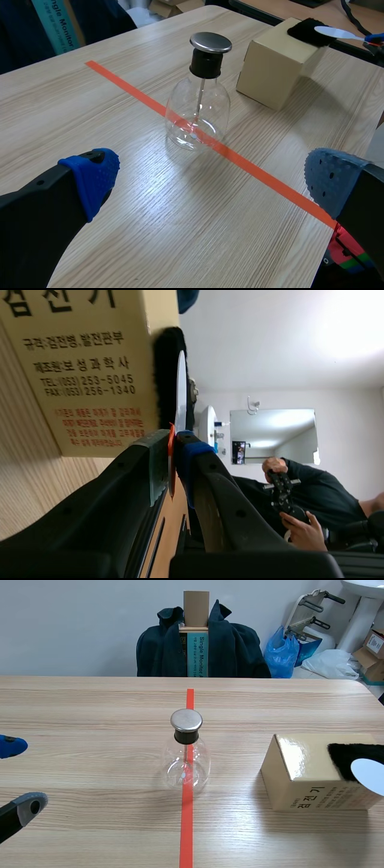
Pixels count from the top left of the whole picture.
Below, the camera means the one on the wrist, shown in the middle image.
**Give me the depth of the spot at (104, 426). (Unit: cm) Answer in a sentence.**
The distance from the camera to the spot at (104, 426) is 18.6 centimetres.

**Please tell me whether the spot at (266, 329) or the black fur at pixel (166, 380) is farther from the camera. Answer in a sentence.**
Comparing the spot at (266, 329) with the black fur at pixel (166, 380), the object at greater depth is the spot at (266, 329).

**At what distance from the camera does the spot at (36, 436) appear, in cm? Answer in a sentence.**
The camera sees the spot at (36, 436) at a depth of 18.5 centimetres.

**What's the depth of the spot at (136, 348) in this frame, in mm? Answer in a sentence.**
The spot at (136, 348) lies at roughly 151 millimetres from the camera.

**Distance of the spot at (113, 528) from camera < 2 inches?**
No

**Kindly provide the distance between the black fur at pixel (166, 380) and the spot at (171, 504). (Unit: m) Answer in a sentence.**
Measured point to point, the black fur at pixel (166, 380) and the spot at (171, 504) are 0.526 metres apart.

